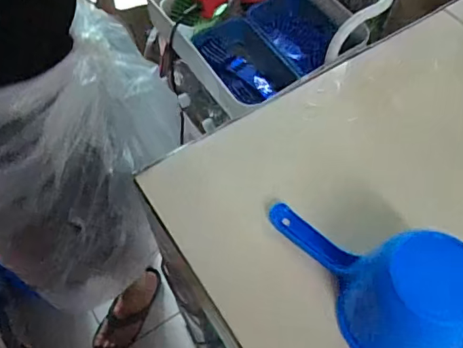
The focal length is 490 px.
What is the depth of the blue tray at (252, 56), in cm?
94.7
